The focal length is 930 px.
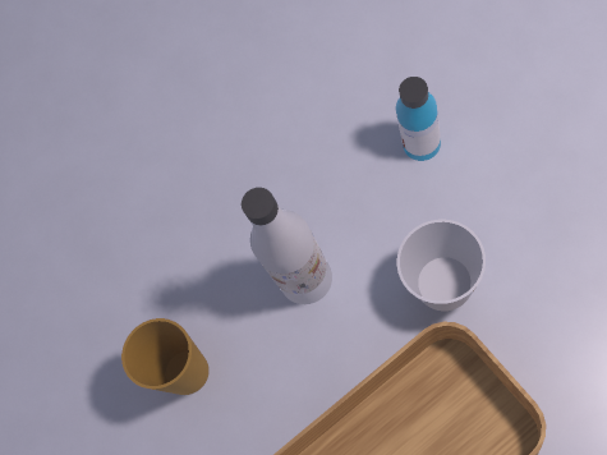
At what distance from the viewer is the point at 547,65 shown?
3.553ft

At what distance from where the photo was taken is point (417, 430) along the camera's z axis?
3.161 feet

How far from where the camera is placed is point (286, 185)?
109.2cm

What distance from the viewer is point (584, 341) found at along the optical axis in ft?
3.165

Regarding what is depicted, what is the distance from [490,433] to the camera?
0.948 metres

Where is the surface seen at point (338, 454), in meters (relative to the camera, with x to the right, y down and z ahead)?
(0.036, 0.239, 0.971)

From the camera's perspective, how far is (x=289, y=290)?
99.1 centimetres

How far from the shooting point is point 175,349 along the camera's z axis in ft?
3.381

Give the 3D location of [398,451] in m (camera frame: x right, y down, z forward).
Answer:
(0.098, 0.234, 0.960)

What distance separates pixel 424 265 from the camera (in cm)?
102.2

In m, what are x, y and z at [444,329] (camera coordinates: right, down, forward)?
(0.145, 0.105, 0.951)

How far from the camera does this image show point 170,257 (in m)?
1.088
